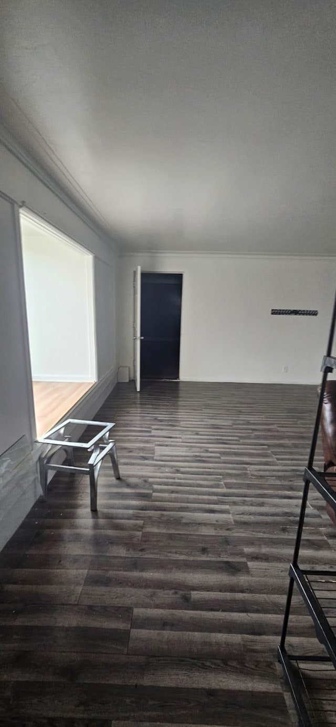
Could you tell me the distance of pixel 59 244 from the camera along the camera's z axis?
12.0 ft

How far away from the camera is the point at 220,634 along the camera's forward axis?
126 centimetres

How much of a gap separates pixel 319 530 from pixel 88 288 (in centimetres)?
341

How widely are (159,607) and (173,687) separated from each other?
30cm

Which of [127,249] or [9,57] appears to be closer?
[9,57]

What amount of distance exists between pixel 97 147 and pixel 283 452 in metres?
3.02

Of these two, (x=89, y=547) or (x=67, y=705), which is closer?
(x=67, y=705)

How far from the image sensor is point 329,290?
5191 millimetres

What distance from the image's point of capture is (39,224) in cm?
227

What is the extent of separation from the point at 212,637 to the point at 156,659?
0.86 ft

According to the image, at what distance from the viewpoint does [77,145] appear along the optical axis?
5.83 ft

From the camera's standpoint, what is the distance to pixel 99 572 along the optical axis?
5.04ft

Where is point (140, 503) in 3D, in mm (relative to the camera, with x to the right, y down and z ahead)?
(-199, 1032, 2064)

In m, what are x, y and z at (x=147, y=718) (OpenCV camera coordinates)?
(-0.07, 1.26, 1.00)

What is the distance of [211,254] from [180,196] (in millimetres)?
2667

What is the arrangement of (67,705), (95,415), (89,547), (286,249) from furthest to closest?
(286,249) > (95,415) > (89,547) > (67,705)

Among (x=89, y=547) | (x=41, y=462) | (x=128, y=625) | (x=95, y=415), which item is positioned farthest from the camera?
(x=95, y=415)

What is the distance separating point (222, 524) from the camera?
1900 mm

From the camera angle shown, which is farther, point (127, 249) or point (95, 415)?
point (127, 249)

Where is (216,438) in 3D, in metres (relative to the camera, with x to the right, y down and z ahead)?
(0.55, 0.85, 3.18)

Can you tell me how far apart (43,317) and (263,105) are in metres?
3.41

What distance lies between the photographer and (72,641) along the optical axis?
122 cm

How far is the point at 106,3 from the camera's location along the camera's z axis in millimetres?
936
